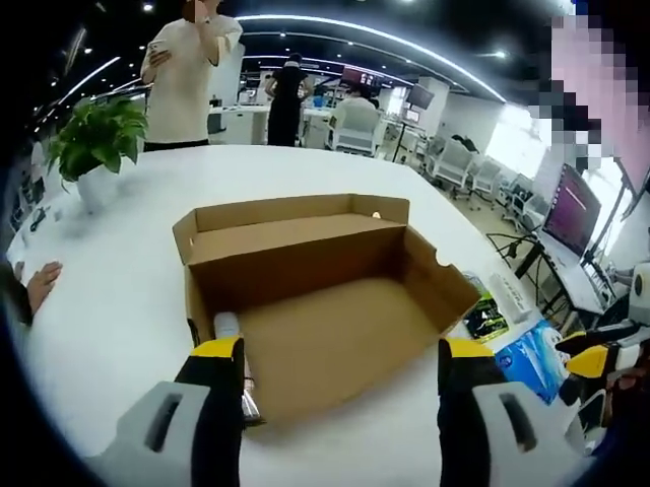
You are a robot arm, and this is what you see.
Q1. What depth does the camera see the point at (389, 193) at?
A1. 0.626 m

Q2. I need to know: is the cardboard shoe box @ (316, 294) over 0.2 m from the camera? Yes or no?
A2. Yes

Q3. What distance separates the point at (502, 345) from the camera?
A3. 0.255 m

Q4. Identify whichever of the point at (347, 74) and the point at (434, 180) lies farther from the camera.
A4. The point at (434, 180)

